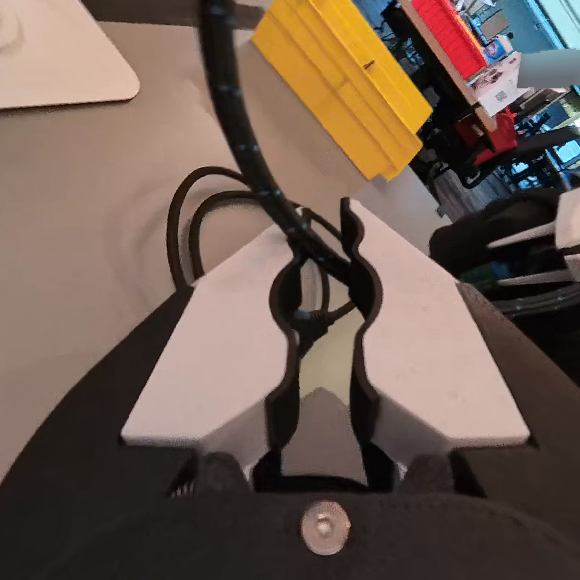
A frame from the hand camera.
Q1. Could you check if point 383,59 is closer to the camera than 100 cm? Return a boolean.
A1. True

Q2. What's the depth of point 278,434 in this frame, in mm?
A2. The depth is 79 mm.

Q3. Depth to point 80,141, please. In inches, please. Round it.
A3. Around 11 in.

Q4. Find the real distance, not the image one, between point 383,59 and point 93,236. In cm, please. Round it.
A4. About 61 cm, straight-line.

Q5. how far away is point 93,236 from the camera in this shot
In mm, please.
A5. The camera is 270 mm from point 93,236.

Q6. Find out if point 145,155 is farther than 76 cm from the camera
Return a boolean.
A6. False

